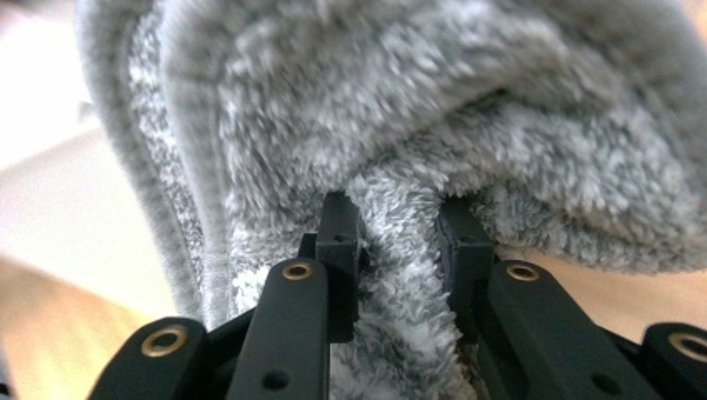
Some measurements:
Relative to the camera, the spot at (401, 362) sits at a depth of 0.081 meters.
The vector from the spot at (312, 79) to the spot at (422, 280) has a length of 0.050 meters.
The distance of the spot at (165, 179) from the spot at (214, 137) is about 0.029 meters.
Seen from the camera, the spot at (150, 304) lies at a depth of 0.213 meters.
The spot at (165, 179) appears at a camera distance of 0.104 meters.
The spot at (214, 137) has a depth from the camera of 0.086 meters.
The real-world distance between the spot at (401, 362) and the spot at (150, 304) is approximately 0.188 meters.
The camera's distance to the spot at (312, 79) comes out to 0.078 meters.
